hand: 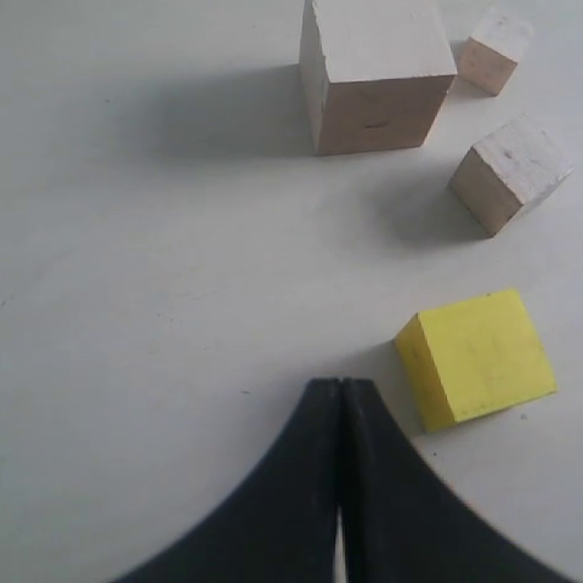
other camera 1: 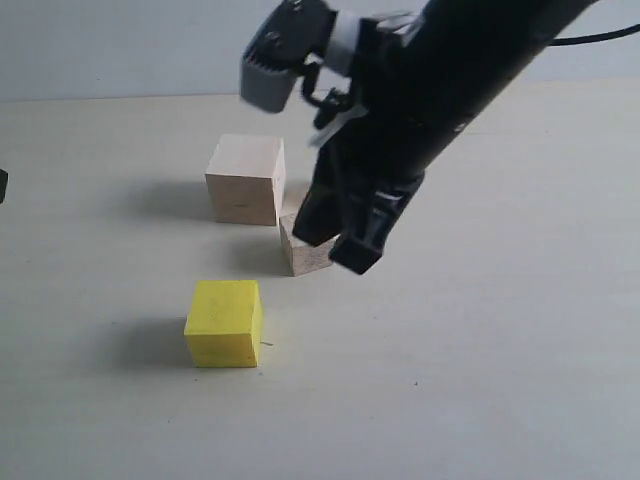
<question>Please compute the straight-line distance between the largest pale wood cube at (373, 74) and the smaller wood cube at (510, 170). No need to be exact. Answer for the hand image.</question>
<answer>10 centimetres</answer>
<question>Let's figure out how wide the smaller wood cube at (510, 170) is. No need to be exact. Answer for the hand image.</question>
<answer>7 centimetres</answer>
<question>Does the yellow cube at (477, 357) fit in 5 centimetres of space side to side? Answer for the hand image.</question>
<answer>no</answer>
